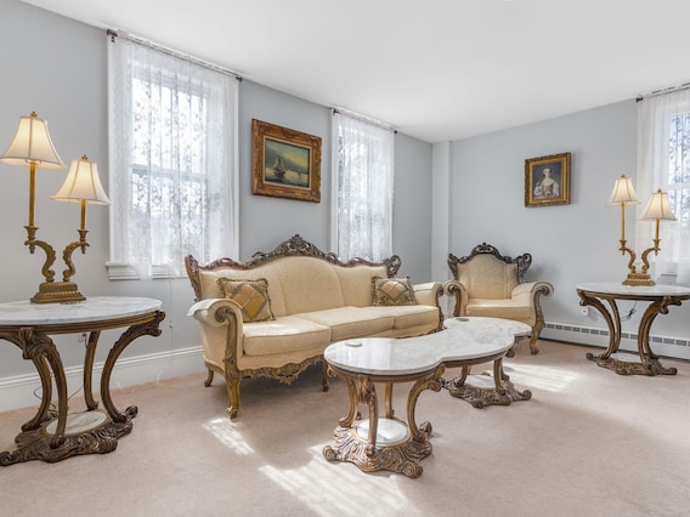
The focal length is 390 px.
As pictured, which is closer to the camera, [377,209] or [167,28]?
[167,28]

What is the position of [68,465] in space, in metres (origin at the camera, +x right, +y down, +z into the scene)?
(-1.29, 0.97, 1.82)

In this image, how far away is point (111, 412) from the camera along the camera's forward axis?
2.20 m

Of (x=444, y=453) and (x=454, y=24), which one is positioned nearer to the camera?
(x=444, y=453)

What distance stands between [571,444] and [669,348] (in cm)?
263

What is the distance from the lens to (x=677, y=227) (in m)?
3.64

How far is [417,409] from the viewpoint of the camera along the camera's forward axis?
97.2 inches

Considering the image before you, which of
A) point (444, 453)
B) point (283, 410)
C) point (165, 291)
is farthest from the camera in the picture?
point (165, 291)

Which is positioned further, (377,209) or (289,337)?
(377,209)

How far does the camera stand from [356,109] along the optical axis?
4346 mm

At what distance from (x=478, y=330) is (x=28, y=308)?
2.60 metres

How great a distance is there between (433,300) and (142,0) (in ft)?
10.7

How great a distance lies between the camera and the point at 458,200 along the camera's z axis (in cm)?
544

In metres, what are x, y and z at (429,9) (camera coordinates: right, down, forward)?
(0.55, -1.63, 2.52)

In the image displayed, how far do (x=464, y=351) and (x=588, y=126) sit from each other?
3.53 meters

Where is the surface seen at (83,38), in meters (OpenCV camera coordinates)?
(-1.83, -1.54, 2.73)

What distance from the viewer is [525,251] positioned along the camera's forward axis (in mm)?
4803

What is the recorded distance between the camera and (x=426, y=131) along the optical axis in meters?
5.09

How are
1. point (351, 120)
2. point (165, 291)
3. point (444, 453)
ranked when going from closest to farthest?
point (444, 453)
point (165, 291)
point (351, 120)

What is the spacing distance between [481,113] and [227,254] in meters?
3.22

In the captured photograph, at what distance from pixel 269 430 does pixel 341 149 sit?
309cm

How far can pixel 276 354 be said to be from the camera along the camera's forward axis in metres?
2.57

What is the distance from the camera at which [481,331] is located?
8.52 feet
